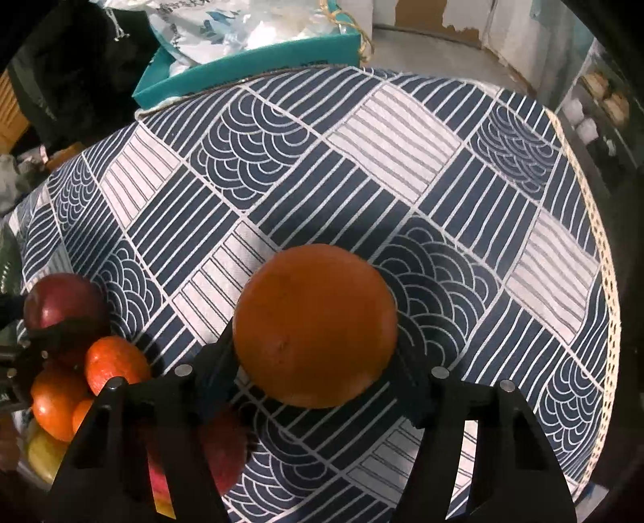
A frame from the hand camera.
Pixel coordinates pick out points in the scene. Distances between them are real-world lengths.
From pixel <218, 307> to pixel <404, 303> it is 10.4 cm.
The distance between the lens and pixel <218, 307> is 13.5 cm.
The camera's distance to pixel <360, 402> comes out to 11.1 cm.
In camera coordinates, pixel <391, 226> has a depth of 13.6 cm.
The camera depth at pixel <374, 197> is 14.0 cm.
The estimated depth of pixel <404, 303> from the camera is 12.4 cm.
